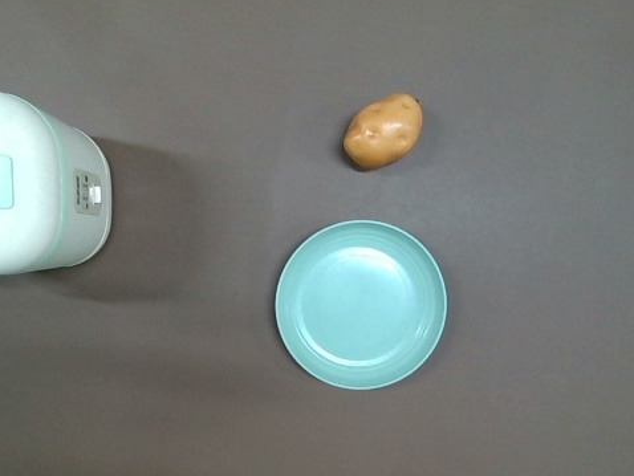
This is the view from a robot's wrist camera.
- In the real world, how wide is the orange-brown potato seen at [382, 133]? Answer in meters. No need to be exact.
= 0.09
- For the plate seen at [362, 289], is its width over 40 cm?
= No
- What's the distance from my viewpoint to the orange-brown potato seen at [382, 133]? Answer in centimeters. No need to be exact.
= 54
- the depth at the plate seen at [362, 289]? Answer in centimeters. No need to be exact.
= 61
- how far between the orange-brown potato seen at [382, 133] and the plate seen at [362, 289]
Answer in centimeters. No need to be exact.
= 18
